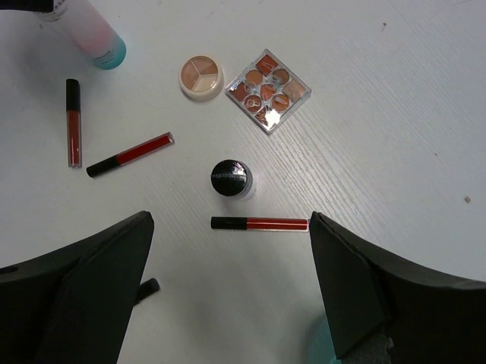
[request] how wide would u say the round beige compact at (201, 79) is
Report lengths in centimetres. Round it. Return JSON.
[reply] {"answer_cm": 5}
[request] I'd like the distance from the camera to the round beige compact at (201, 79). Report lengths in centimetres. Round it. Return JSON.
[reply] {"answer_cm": 33}
